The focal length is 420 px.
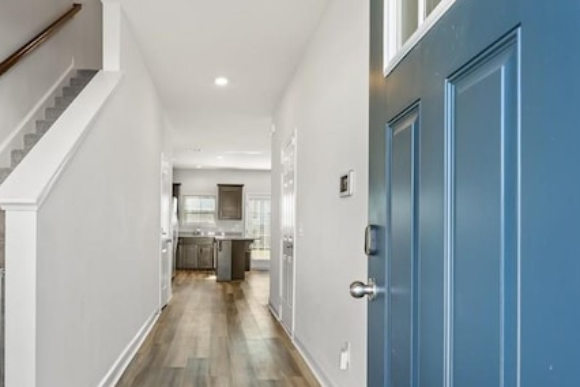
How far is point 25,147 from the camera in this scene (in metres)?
3.36

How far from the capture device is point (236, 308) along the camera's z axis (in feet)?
17.9

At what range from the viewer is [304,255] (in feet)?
11.8

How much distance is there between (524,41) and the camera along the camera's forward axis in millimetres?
601

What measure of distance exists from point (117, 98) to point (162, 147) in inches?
96.2

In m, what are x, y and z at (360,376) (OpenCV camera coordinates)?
(0.35, 0.94, 2.14)

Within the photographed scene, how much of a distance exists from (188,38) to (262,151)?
517 cm

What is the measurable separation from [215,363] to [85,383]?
50.2 inches

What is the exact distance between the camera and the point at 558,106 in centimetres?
54

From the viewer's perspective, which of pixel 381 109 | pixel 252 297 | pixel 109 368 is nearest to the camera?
pixel 381 109

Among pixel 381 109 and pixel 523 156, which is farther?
pixel 381 109

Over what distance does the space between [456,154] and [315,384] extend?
249cm

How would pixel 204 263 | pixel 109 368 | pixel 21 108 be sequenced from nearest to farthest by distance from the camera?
pixel 109 368
pixel 21 108
pixel 204 263

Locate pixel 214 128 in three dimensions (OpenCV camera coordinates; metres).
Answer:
(-1.22, -1.02, 6.67)

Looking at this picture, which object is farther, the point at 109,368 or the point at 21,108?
the point at 21,108

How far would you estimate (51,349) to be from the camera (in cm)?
162

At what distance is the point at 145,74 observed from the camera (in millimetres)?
3942

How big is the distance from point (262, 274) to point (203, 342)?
6.09 meters

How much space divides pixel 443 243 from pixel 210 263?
382 inches

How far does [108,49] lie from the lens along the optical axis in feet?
9.70

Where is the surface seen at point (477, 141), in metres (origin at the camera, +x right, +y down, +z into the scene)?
(0.29, -0.08, 0.71)

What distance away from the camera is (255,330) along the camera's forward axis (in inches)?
170

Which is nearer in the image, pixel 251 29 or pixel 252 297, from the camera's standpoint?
pixel 251 29
